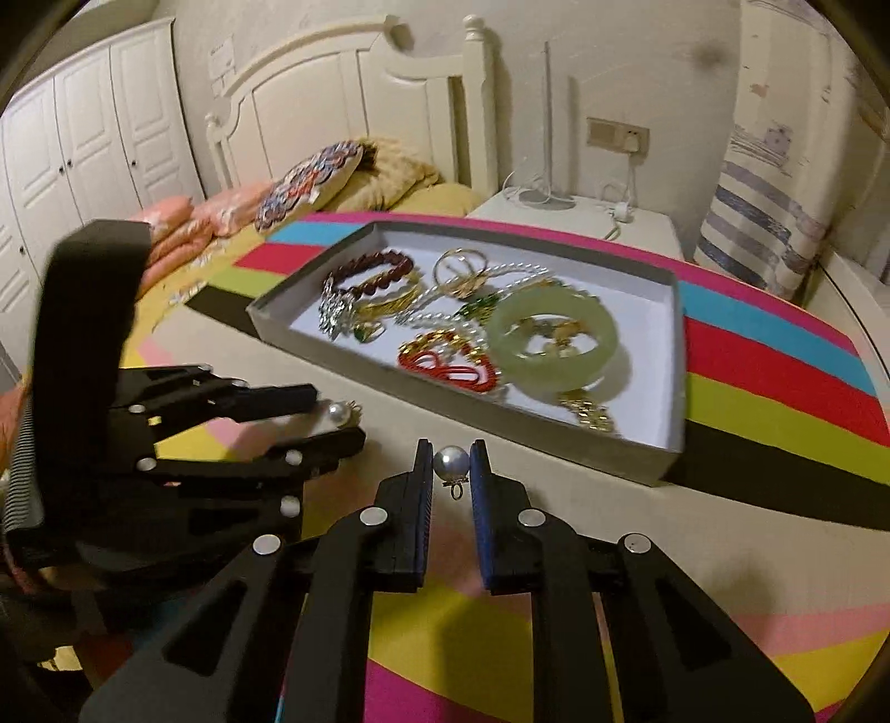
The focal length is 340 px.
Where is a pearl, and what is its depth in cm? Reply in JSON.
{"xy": [452, 460], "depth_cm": 11.9}
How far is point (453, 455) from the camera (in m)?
0.12
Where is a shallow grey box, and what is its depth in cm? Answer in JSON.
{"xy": [632, 460], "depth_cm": 13.3}
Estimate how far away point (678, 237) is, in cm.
77.7
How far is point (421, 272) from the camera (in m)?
0.29
